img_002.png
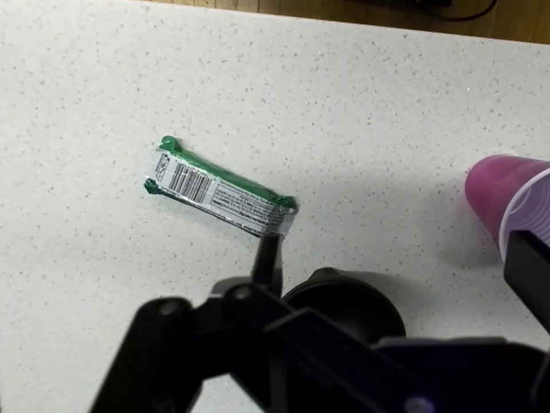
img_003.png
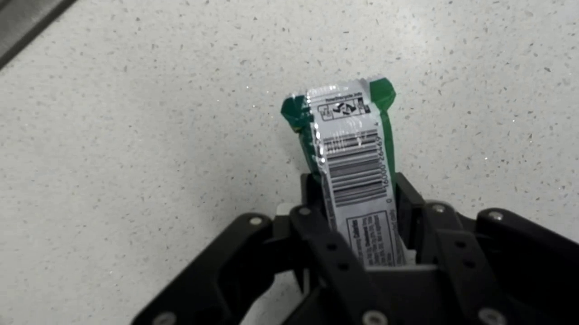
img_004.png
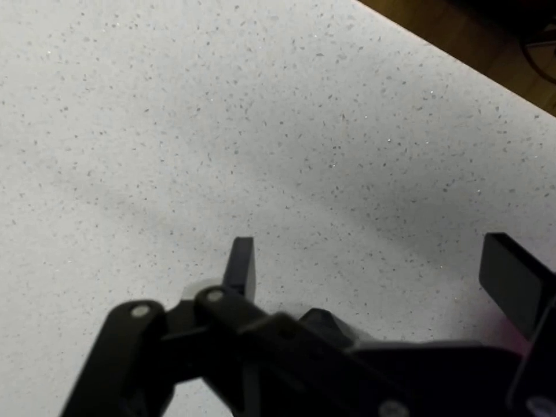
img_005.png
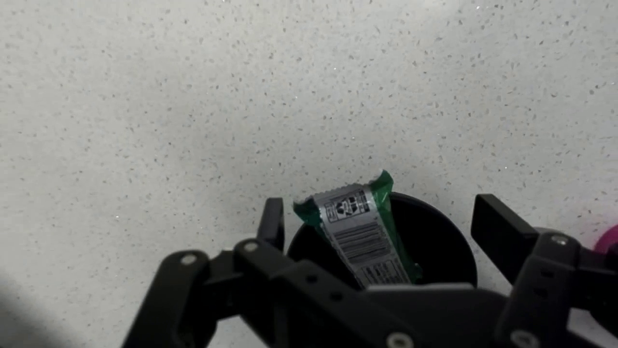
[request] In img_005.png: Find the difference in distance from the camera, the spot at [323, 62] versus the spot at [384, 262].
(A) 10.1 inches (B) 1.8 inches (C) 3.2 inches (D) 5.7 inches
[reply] B
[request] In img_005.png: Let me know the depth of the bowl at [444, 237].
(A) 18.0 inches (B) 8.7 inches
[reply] B
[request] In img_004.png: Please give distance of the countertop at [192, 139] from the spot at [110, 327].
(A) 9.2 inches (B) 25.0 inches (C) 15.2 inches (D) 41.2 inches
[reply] A
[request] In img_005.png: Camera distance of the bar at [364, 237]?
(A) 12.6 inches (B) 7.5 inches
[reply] B
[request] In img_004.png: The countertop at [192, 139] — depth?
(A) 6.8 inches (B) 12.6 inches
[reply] B
